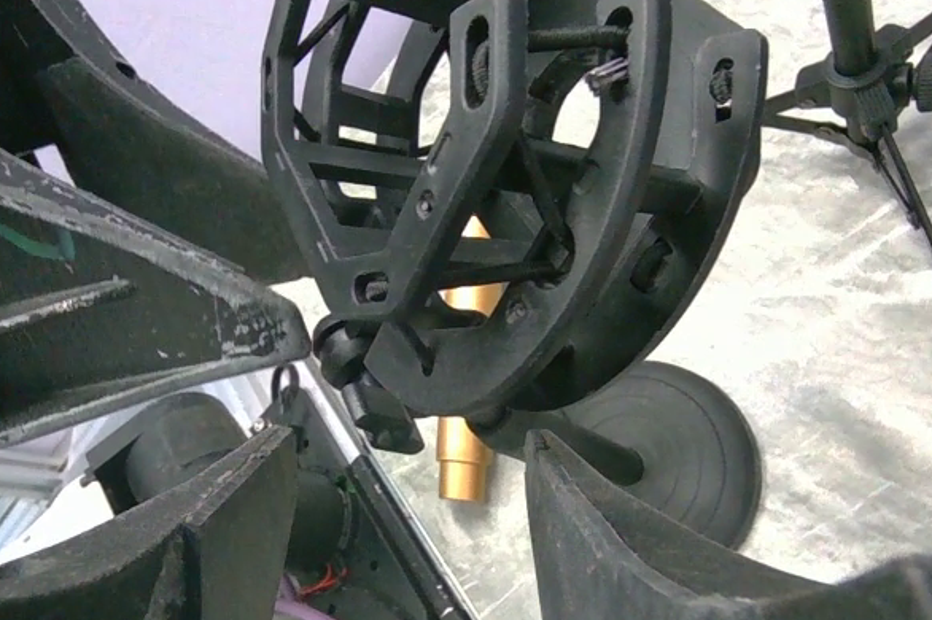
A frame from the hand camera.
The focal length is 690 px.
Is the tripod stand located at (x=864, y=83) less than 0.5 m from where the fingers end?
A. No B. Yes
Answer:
B.
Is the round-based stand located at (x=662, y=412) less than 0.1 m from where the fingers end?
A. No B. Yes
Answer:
A.
